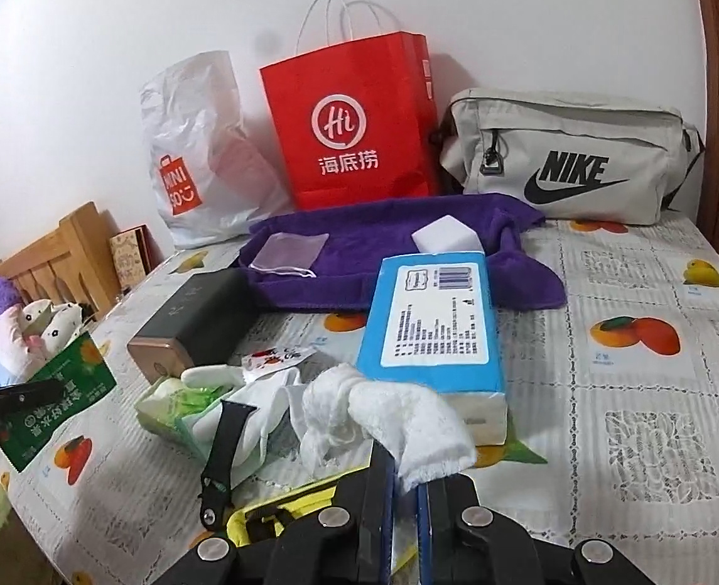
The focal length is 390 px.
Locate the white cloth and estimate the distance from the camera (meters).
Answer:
[391, 418], 0.108 meters

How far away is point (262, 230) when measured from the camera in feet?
1.81

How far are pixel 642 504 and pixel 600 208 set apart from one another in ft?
1.31

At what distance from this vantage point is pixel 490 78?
1.740ft

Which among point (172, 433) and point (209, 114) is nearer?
point (172, 433)

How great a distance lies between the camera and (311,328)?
375mm

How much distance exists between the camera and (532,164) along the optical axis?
446 millimetres

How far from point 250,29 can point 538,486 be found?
0.80 meters

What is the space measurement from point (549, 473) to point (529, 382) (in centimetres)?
7.8

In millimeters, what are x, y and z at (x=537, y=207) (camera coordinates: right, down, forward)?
(232, -120, 468)

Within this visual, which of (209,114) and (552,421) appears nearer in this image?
(552,421)

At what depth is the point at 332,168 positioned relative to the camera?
0.57 m

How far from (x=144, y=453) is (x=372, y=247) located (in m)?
0.35

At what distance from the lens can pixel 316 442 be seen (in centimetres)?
13.5

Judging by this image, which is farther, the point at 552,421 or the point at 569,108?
the point at 569,108

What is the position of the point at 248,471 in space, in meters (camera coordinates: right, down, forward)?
(-0.078, 0.118, 0.235)

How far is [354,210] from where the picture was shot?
543mm

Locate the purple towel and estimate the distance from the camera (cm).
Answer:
(391,242), 48.6 cm

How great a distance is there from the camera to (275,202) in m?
0.64
